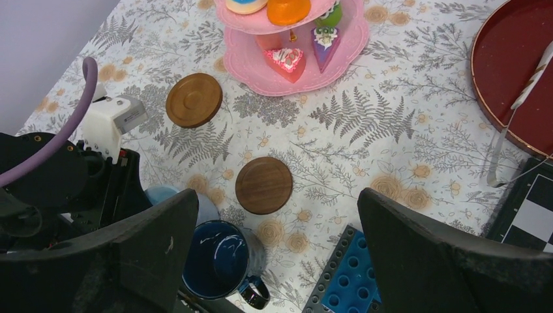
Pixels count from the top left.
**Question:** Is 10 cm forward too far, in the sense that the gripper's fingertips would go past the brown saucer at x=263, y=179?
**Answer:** no

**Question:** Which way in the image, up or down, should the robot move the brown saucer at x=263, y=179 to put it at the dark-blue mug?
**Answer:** down

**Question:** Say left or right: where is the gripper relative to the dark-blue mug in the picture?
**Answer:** right

